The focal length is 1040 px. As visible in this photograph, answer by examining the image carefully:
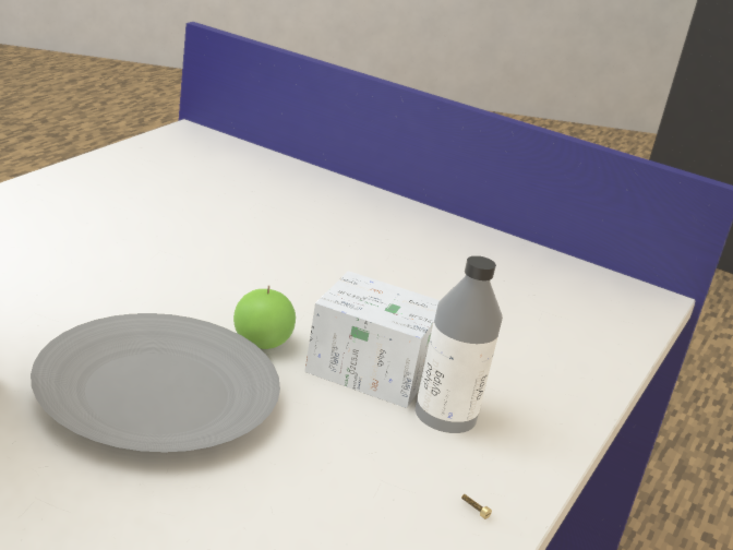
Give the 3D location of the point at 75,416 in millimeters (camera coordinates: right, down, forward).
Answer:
(-286, 139, 1010)

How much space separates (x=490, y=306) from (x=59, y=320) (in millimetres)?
497

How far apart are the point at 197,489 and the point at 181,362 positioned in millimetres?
210

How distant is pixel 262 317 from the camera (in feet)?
3.810

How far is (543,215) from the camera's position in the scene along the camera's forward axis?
1571mm

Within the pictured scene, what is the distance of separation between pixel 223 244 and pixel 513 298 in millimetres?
403

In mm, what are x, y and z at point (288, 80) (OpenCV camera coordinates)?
(-129, -321, 1707)

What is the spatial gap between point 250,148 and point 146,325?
651mm

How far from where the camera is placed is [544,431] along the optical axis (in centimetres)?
114.4

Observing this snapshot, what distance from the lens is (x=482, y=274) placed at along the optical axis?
104.7cm

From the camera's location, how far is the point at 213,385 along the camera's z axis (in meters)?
1.111

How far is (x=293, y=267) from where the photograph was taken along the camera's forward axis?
4.577 feet

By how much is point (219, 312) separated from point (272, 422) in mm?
227

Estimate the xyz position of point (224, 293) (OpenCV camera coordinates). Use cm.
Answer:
(-18.0, 2.3, 130.4)

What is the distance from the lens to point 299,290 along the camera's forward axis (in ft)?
4.397

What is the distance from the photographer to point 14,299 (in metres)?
1.209

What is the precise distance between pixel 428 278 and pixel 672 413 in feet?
3.865

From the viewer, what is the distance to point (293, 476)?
100.5 centimetres
